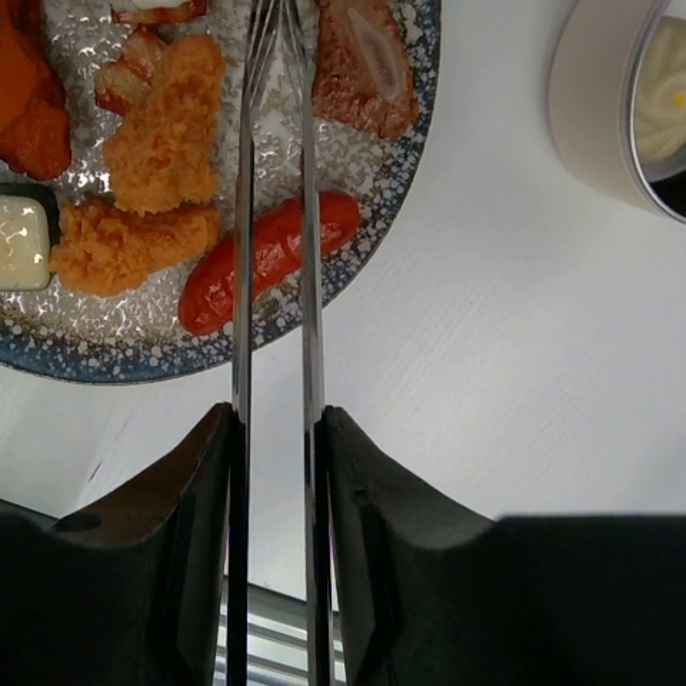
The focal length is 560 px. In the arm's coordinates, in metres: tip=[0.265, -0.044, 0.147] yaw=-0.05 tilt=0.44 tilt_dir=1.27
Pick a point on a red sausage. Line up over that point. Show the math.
Red sausage: at (206, 303)
Where the gripper would land: (257, 290)
Offset right in the image ≈ -0.022 m
Offset up in the image ≈ -0.005 m
Image right, in the arm's axes = (cos(yaw), sin(yaw)) = (cos(-0.05), sin(-0.05)) = (0.999, -0.050)
Image up, in the arm's axes = (-sin(yaw), cos(yaw)) = (0.050, 0.999)
Move = offset right × image right + offset up × image up = -0.022 × (0.999, -0.050) + (-0.005) × (0.050, 0.999) = (-0.022, -0.004) m
Target = tip + move = (0.265, -0.044) + (-0.022, -0.004) = (0.243, -0.048) m
Length of the move = √((-0.022)² + (-0.004)²) = 0.022 m
Lined up before moving (within 0.02 m)? 0.022 ≥ 0.02, so no
